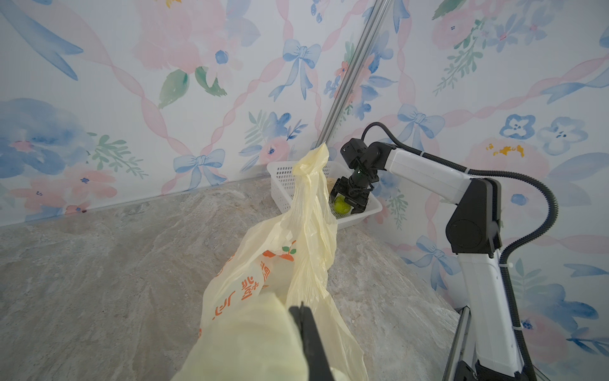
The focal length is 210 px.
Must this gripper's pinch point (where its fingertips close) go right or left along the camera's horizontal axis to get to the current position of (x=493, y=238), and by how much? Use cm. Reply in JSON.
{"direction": "right", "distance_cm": 33.7}

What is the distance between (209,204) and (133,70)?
320mm

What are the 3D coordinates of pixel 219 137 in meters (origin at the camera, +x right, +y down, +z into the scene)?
(-0.228, -0.149, 0.605)

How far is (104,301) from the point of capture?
0.359 meters

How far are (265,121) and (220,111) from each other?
151mm

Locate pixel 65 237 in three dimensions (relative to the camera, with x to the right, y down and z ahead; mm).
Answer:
(-450, 77, 407)

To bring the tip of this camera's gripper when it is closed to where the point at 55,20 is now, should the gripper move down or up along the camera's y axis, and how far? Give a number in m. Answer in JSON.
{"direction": "up", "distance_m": 0.285}

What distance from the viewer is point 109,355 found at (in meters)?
0.315

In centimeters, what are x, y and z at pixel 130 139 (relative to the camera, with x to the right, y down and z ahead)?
(-36.5, -11.1, 46.0)

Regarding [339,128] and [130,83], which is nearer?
[130,83]

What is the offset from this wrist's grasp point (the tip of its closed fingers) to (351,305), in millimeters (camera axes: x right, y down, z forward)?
(127, 207, 430)

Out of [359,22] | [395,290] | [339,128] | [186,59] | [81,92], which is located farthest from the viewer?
[339,128]

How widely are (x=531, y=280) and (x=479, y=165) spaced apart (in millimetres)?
311

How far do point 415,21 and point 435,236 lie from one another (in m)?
0.624

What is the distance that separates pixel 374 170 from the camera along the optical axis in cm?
57.0

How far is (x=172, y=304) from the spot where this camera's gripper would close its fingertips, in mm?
402

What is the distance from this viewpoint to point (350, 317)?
502mm

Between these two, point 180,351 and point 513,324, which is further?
point 513,324

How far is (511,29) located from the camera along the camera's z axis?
505 millimetres

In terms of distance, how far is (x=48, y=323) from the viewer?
31.6cm

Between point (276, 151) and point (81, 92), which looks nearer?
point (81, 92)

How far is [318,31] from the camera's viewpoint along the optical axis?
0.603 metres

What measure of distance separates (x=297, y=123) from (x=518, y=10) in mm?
605

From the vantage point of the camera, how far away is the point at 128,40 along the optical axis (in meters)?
0.370

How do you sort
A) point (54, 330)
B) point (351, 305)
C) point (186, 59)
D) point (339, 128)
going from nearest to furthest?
point (54, 330) → point (186, 59) → point (351, 305) → point (339, 128)

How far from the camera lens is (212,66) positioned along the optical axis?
1.589 feet

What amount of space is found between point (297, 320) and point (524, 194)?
73.6 centimetres
